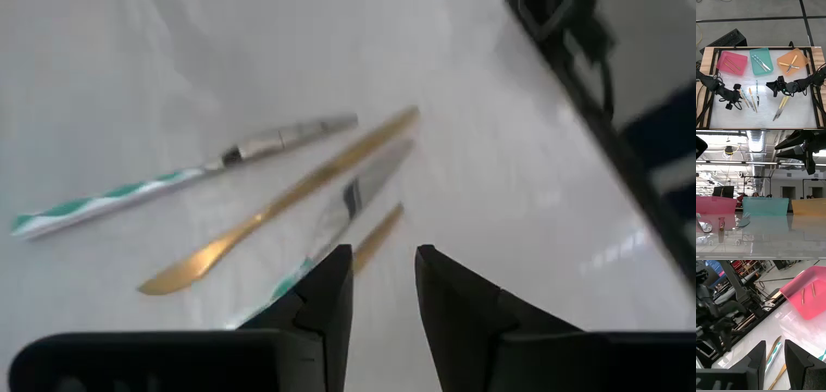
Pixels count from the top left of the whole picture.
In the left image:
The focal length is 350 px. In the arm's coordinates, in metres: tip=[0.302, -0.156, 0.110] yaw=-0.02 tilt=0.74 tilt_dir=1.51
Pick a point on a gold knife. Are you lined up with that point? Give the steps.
Gold knife: pixel (272, 209)
Spot straight below the gripper: (363, 300)
Offset right in the picture: about -0.058 m
Offset up in the picture: about 0.057 m
Picture right, in the arm's axes = (cos(yaw), sin(yaw)) = (cos(-0.02), sin(-0.02)) = (1.000, -0.020)
Picture up, in the arm's axes = (-sin(yaw), cos(yaw)) = (0.020, 1.000)
Move = offset right * picture right + offset up * picture up = -0.058 * (1.000, -0.020) + 0.057 * (0.020, 1.000) = (-0.057, 0.058) m
New position = tip + move = (0.302, -0.156) + (-0.057, 0.058) = (0.245, -0.098) m
Length of the move = sqrt((-0.057)^2 + 0.058^2) = 0.081 m
Lined up (within 0.02 m)? 0.081 >= 0.02, so no
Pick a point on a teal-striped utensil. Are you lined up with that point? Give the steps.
Teal-striped utensil: pixel (163, 186)
Spot straight below the gripper: (363, 300)
Offset right in the picture: about -0.130 m
Offset up in the picture: about 0.071 m
Picture right, in the arm's axes = (cos(yaw), sin(yaw)) = (cos(-0.02), sin(-0.02)) = (1.000, -0.020)
Picture up, in the arm's axes = (-sin(yaw), cos(yaw)) = (0.020, 1.000)
Move = offset right * picture right + offset up * picture up = -0.130 * (1.000, -0.020) + 0.071 * (0.020, 1.000) = (-0.129, 0.074) m
New position = tip + move = (0.302, -0.156) + (-0.129, 0.074) = (0.173, -0.082) m
Length of the move = sqrt((-0.129)^2 + 0.074^2) = 0.149 m
Lined up (within 0.02 m)? 0.149 >= 0.02, so no
